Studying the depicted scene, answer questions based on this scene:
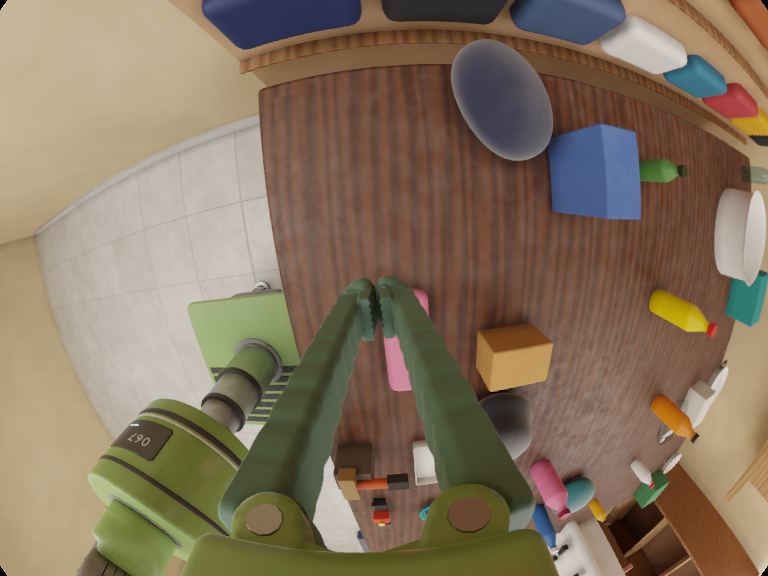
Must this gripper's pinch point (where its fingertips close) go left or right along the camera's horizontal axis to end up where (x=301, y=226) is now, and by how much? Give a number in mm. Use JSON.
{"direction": "left", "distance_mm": 146}

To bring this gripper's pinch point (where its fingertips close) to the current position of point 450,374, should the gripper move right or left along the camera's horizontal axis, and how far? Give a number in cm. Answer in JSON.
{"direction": "right", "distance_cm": 3.1}

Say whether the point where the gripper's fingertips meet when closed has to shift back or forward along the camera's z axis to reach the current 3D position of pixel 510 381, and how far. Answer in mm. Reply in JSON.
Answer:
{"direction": "forward", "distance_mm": 258}

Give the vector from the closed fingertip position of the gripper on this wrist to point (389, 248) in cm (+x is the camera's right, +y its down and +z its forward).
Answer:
(1.5, -8.4, 28.3)

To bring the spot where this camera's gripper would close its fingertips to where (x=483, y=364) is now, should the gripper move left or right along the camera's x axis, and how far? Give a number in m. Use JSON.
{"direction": "right", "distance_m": 0.204}

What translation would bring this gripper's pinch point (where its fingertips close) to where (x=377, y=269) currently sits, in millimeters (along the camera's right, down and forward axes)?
(-7, -46, 294)

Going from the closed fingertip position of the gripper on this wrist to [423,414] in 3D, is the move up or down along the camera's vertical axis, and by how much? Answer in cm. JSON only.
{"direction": "down", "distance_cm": 3.5}

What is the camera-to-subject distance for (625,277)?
0.537 metres

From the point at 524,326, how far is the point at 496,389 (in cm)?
15.0

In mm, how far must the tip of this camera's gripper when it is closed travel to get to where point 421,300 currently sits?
282

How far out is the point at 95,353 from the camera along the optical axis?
1.579 m

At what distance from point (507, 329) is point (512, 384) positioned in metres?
0.116

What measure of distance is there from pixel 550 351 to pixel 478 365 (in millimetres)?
157

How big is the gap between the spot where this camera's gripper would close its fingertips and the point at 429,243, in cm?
30.9

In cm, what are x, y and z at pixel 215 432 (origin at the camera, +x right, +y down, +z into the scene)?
(-34.5, 29.5, 46.2)

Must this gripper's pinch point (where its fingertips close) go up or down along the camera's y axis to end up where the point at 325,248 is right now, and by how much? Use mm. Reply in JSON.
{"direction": "up", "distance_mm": 85}

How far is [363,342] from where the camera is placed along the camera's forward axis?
571 mm

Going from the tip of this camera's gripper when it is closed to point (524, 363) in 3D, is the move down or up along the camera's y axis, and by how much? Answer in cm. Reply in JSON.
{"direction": "down", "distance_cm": 13.0}

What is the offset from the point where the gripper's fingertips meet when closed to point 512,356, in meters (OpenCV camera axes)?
(0.239, 0.113, 0.241)

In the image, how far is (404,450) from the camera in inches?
26.37
